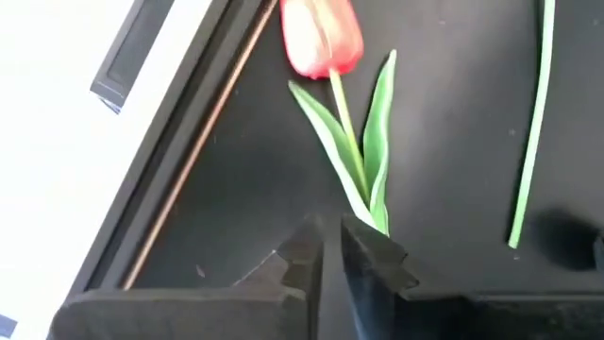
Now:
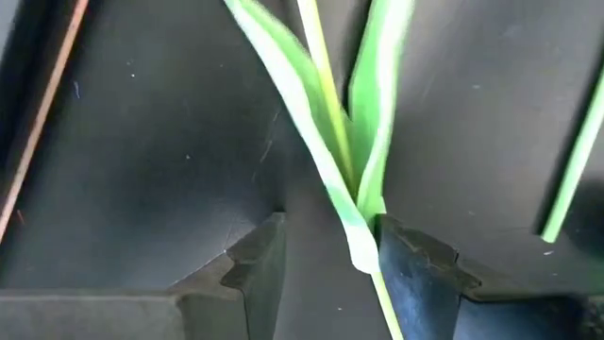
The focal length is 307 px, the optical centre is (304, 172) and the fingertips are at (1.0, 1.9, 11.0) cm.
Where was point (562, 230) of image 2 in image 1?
[525, 240]
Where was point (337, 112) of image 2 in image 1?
[356, 154]
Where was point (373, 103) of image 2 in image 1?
[376, 147]
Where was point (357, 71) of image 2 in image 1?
[366, 129]
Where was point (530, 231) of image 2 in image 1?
[501, 239]
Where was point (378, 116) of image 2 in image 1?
[381, 155]
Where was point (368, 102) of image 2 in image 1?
[374, 147]
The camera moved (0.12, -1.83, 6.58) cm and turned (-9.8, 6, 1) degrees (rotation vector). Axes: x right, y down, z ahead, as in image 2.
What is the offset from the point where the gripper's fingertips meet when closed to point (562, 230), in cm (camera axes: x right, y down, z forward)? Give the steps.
Same point in image 1: (525, 240)
Lens distortion: small
With the camera's turn undone = (525, 240) rotated by (9.8, -6, -1) degrees = (476, 181)
Shift in x = 476 - 562 = -86 px
Pixels from centre = 476 - 304 = 172 px
Depth = (focal length * move right - pixels from centre * move ahead) / shift = (307 * 0.12 - 172 * 6.58) / (-86) = (36.84 - 1131.76) / (-86) = -1094.92 / (-86) = 12.7 cm
Right of the camera = (x - centre x) * depth / focal length = (562 - 304) * 12.7 / 307 = 10.7 cm
Down from the camera = (y - centre y) * depth / focal length = (230 - 172) * 12.7 / 307 = 2.4 cm
Offset = (right, down, depth) - fingertips = (10.7, 2.4, 12.7) - (1.0, 1.9, 11.0) = (9.7, 0.5, 1.7) cm
Would the fingertips close on that exact spot? no
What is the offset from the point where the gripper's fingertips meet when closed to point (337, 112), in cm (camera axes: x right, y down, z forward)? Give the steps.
Same point in image 1: (356, 154)
Lens distortion: small, but the shift is too small to rely on once the turn is undone
Estimated depth: about 9.3 cm
Right of the camera = (x - centre x) * depth / focal length = (337 - 304) * 9.3 / 307 = 1.0 cm
Down from the camera = (y - centre y) * depth / focal length = (112 - 172) * 9.3 / 307 = -1.8 cm
Offset = (right, down, depth) - fingertips = (1.0, -1.8, 9.3) - (1.0, 1.9, 11.0) = (0.0, -3.7, -1.7) cm
Would the fingertips close on that exact spot? no
